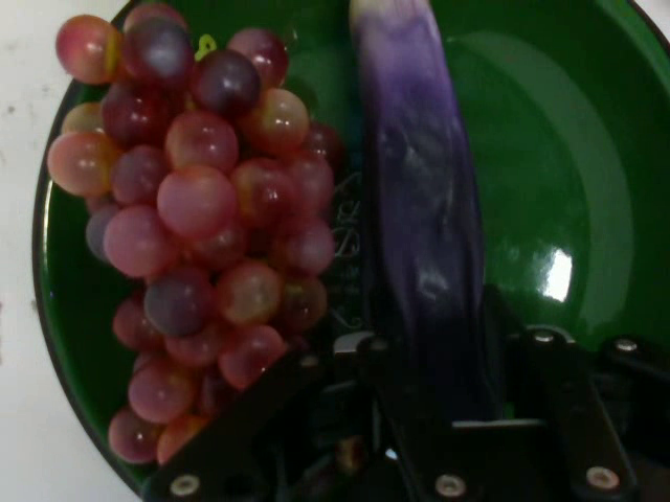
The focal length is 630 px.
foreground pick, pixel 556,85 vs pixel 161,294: pixel 161,294
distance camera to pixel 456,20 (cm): 22
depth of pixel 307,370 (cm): 14
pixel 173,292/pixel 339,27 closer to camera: pixel 173,292
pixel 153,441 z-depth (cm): 20
